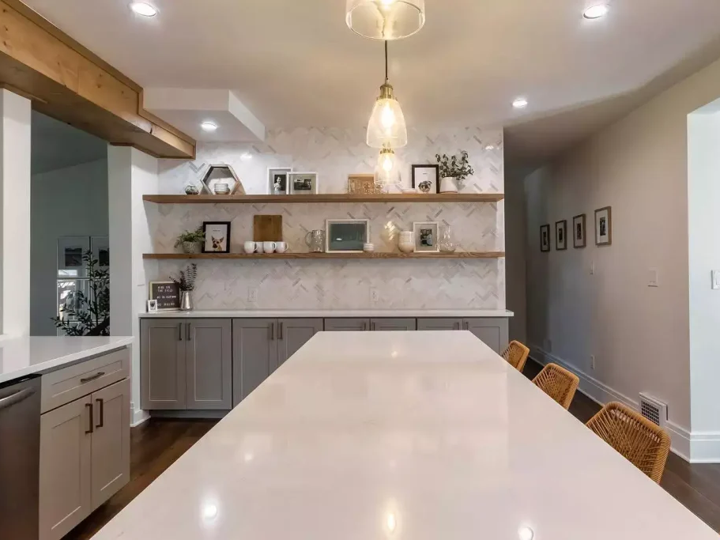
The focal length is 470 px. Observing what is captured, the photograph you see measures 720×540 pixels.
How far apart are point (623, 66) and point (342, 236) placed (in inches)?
97.2

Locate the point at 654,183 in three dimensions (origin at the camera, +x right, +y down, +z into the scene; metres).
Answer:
(2.15, -0.63, 3.38)

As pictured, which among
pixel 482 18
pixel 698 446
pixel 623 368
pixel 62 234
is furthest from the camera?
pixel 62 234

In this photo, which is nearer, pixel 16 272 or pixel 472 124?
pixel 16 272

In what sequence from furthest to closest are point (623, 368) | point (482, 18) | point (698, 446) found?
point (623, 368) > point (698, 446) > point (482, 18)

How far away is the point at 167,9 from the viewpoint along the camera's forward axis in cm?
227

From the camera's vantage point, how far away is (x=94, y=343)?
2.38 meters

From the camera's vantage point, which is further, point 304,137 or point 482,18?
point 304,137

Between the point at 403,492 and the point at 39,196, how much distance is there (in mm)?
6813

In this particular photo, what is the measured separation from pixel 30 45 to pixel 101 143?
296 centimetres

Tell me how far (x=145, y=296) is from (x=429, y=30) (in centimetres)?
318

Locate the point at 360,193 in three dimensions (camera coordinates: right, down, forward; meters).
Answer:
(0.00, -0.68, 4.15)

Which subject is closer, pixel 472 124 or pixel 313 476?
pixel 313 476

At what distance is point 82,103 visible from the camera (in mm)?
2846

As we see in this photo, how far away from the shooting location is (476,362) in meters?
1.84

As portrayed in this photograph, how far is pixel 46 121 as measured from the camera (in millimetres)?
4204

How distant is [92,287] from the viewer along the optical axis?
5252mm

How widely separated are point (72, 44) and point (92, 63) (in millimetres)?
216

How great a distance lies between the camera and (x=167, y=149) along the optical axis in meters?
4.01

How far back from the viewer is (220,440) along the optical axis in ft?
3.36

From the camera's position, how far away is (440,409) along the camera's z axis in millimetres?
1234

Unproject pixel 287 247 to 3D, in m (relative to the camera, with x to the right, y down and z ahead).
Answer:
(-0.66, -0.21, 4.32)

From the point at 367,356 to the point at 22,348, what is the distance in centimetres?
166
